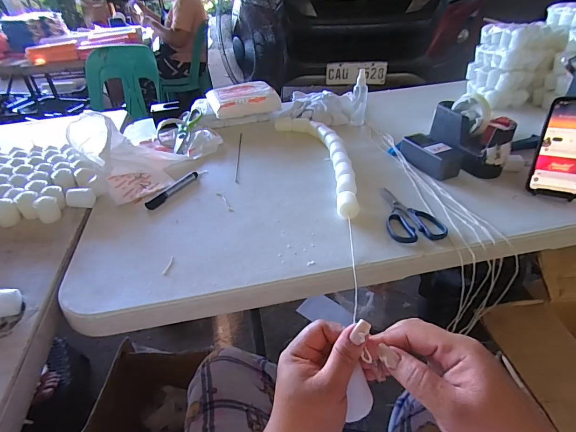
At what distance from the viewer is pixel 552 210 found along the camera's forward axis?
61.8 centimetres

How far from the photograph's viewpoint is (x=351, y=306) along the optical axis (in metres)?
1.30

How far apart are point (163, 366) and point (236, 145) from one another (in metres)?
0.74

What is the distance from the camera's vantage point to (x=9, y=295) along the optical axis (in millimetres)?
443

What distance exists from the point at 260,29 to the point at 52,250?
164.8 centimetres

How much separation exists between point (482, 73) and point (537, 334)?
79.0 cm

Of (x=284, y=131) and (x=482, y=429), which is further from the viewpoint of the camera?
(x=284, y=131)

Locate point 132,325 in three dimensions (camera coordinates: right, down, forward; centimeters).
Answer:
(-22.1, 15.5, 45.8)

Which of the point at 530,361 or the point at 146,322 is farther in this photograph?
the point at 530,361

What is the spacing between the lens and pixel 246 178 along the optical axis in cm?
72.7

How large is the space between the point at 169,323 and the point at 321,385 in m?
0.29

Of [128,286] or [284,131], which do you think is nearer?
[128,286]

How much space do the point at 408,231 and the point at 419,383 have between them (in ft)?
1.18

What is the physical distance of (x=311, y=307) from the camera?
133.1 cm

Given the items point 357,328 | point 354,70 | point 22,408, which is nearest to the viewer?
point 357,328

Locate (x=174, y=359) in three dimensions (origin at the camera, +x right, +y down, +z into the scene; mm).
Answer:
(-379, 479, 1084)

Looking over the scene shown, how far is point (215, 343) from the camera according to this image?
123.0cm

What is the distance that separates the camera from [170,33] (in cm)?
248.1

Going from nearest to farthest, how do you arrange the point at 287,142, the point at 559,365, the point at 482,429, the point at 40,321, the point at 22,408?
the point at 482,429 → the point at 22,408 → the point at 40,321 → the point at 559,365 → the point at 287,142

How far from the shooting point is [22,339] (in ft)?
1.34

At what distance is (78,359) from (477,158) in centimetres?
137.6

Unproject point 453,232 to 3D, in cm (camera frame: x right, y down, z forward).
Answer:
(27.0, 2.7, 55.5)

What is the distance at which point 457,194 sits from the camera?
0.65m
